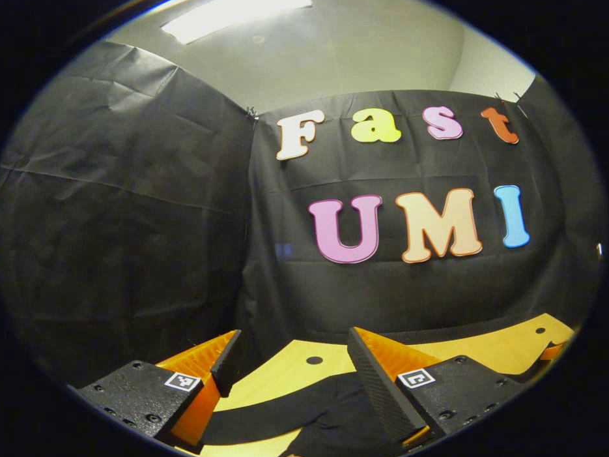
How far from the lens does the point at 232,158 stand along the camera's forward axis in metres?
0.90

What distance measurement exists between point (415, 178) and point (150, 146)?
3.125 ft

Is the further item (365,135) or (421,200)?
(365,135)

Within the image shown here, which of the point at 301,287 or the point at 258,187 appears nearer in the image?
the point at 301,287

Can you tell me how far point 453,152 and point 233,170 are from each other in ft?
3.28

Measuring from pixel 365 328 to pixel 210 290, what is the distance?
2.071ft

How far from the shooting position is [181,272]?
22.05 inches

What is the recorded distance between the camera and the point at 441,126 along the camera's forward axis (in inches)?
26.26

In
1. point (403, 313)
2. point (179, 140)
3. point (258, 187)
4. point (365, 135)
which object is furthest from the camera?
point (258, 187)

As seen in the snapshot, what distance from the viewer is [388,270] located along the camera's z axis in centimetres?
72.1

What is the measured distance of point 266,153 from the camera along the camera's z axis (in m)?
1.05

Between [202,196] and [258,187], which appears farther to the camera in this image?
[258,187]

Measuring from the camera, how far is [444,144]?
0.66 metres

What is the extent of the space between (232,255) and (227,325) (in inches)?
13.42

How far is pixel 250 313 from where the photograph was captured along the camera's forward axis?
0.86 metres

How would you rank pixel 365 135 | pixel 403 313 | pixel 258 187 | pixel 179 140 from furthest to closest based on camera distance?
pixel 258 187
pixel 365 135
pixel 403 313
pixel 179 140

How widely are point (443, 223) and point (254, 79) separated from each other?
2236 mm

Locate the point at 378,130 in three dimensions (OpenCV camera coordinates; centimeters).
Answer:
(34.2, -50.5, 80.1)

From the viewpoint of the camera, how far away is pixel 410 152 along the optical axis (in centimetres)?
72.9

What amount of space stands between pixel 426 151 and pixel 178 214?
98.1cm

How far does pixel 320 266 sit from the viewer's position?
0.84 metres

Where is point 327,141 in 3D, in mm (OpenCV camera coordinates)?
(112, -470, 904)

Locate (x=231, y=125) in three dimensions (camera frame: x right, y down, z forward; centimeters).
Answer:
(-36.9, -60.6, 89.6)
